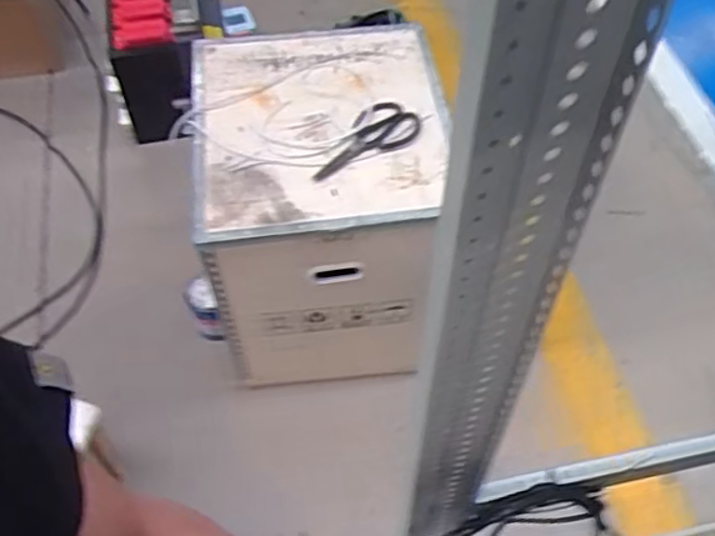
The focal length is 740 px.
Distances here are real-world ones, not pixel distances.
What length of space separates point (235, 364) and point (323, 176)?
1.729 feet

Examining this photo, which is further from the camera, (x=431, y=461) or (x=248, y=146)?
(x=248, y=146)

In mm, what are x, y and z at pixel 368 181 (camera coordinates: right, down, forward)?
(18, -146, 1256)

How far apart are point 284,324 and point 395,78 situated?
20.08 inches

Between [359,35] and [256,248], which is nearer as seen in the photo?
[256,248]

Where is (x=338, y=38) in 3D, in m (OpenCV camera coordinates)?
(-0.038, -0.454, 1.462)

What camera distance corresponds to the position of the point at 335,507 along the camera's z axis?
1.44m

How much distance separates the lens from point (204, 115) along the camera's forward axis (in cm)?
135.2

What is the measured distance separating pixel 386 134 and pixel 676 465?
707 mm

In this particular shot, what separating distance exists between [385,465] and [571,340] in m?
0.52

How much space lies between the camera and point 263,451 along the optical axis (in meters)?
1.54

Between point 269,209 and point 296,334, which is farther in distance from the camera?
point 296,334

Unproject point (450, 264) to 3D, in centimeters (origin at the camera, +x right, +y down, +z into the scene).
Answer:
(5.8, -0.2, 46.4)

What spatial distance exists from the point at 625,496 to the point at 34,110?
199.5 centimetres

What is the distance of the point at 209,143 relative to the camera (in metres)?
1.31

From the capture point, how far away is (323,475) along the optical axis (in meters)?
1.49

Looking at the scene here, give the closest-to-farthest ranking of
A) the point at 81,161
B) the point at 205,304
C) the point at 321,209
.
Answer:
the point at 321,209 → the point at 205,304 → the point at 81,161

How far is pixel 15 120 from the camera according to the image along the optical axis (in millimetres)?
2185

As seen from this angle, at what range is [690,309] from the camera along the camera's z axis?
1.74 m

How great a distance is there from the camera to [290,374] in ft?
5.28

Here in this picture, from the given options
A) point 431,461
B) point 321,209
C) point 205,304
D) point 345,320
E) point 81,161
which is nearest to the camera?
point 431,461

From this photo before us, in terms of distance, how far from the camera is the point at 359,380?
1.62 m

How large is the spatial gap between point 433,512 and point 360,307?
52.5cm
